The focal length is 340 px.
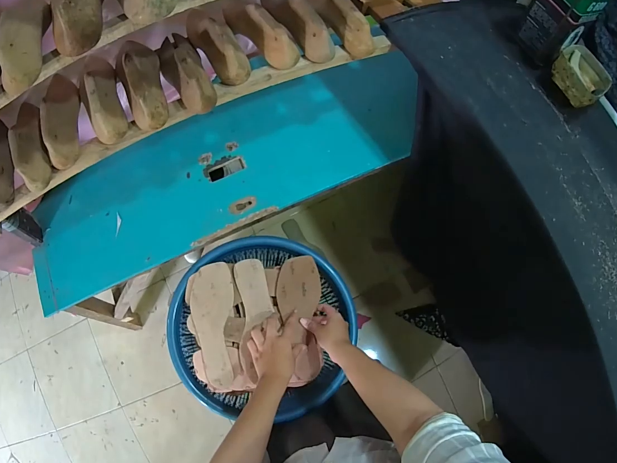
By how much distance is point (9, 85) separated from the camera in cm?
25.1

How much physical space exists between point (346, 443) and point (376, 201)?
108.6 centimetres

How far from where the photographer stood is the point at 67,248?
0.666m

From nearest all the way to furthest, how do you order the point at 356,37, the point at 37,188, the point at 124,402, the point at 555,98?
the point at 37,188 → the point at 356,37 → the point at 555,98 → the point at 124,402

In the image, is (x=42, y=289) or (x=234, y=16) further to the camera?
(x=42, y=289)

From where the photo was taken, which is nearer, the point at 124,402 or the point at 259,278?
the point at 259,278

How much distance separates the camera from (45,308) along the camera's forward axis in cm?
62.4

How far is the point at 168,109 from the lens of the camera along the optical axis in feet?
1.634

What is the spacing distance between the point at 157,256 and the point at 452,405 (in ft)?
4.002

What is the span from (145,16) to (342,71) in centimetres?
61.3

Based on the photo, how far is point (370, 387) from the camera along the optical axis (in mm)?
451

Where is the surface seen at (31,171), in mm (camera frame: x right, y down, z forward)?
(-434, -105, 408)

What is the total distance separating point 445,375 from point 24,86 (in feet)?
4.786

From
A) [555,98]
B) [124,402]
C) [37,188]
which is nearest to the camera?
[37,188]

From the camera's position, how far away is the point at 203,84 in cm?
46.2

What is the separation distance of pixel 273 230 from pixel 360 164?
623 millimetres

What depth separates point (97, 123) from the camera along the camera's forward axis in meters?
0.437

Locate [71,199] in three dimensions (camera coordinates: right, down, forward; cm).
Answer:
(-58.4, -9.0, 70.3)

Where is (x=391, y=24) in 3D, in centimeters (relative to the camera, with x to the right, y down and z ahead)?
(17.1, -39.7, 56.1)

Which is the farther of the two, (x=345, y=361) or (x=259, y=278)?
(x=259, y=278)

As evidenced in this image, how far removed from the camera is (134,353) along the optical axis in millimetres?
1157

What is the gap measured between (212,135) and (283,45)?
342mm

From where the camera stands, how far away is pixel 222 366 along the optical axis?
0.605 metres
